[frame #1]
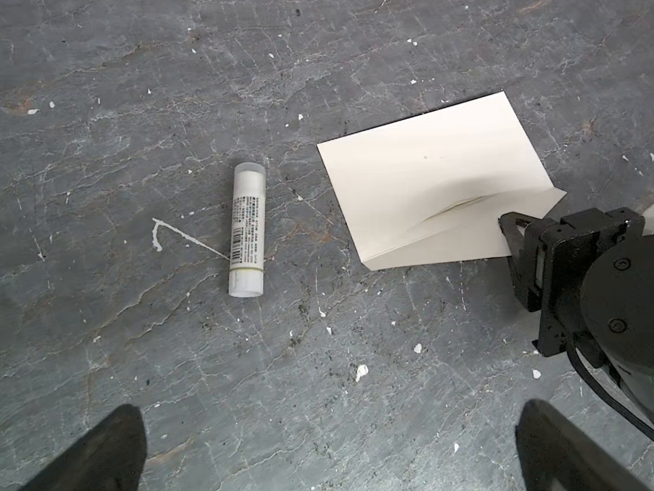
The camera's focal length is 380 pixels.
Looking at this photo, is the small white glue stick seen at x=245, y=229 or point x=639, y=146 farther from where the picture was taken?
I think point x=639, y=146.

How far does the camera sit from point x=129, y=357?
That's 272 mm.

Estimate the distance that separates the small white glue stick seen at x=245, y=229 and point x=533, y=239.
Somewhere around 204 mm.

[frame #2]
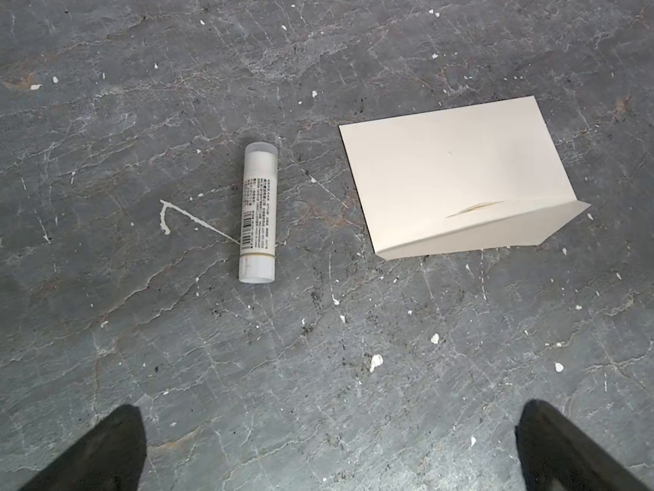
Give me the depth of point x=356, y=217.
The camera is 317 mm from point x=356, y=217.

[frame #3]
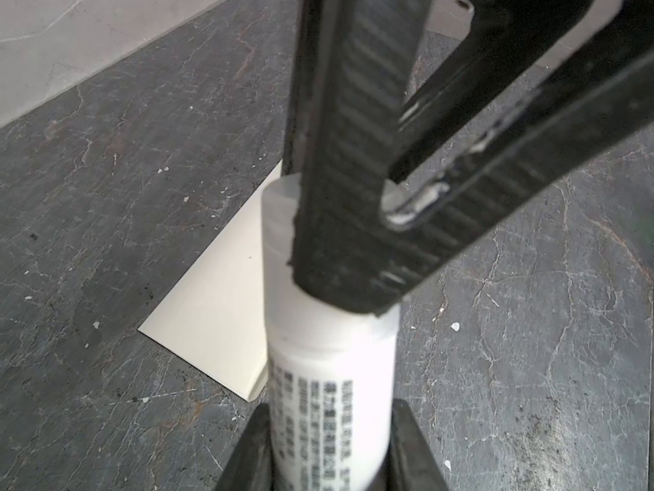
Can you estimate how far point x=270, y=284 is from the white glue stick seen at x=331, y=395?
About 21 mm apart.

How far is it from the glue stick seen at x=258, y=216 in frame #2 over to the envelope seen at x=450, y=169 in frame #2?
Somewhere around 183 mm.

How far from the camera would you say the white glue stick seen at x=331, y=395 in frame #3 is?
68 mm, roughly.

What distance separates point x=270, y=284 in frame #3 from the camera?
Looks like 68 mm.

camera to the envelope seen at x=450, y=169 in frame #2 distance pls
That's 345 mm.

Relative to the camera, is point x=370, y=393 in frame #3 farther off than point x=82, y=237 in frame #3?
No

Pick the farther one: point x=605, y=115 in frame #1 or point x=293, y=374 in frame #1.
It's point x=605, y=115 in frame #1.

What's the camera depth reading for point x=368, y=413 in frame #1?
Estimated at 300 mm.

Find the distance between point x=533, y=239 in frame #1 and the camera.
262 mm, roughly.

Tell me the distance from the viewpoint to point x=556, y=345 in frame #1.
It's about 291 mm away.

